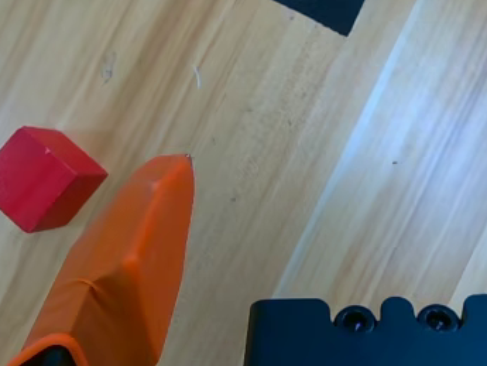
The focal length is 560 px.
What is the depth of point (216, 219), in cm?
31.9
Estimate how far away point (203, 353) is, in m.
0.316
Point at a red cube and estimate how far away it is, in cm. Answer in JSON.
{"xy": [41, 177], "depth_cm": 28.1}
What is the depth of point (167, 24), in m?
0.326
